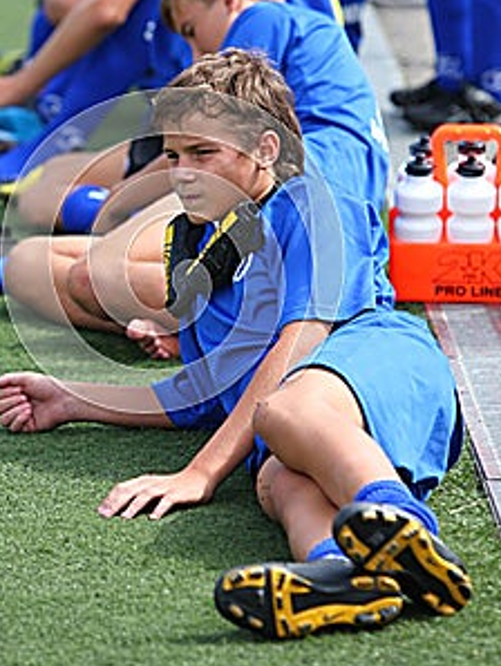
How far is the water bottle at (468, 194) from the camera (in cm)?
1057.8
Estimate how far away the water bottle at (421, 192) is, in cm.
1057.8
